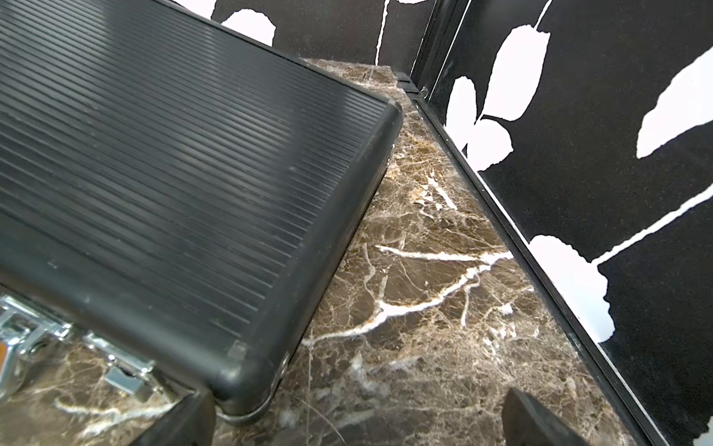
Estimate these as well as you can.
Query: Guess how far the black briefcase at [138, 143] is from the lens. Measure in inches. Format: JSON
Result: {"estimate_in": 5.6}
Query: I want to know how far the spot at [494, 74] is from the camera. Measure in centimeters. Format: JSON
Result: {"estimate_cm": 33.0}
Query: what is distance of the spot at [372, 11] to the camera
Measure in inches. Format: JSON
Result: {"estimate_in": 13.7}
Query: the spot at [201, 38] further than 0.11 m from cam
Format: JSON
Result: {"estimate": true}
